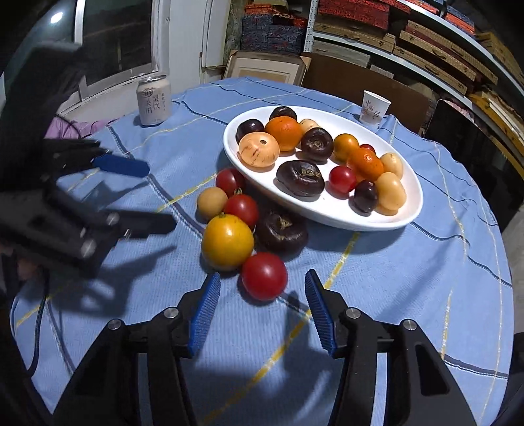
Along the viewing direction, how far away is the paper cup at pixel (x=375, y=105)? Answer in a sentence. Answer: In this image, the depth of the paper cup at pixel (x=375, y=105) is roughly 35.8 cm.
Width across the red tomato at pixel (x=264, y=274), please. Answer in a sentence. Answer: From the image, the width of the red tomato at pixel (x=264, y=274) is estimated at 2.9 cm.
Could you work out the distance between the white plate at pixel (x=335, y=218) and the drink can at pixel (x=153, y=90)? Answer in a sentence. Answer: The segment joining the white plate at pixel (x=335, y=218) and the drink can at pixel (x=153, y=90) has a length of 34.1 cm.
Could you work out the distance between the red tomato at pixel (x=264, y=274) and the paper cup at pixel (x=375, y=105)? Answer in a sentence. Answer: The real-world distance between the red tomato at pixel (x=264, y=274) and the paper cup at pixel (x=375, y=105) is approximately 46.8 cm.
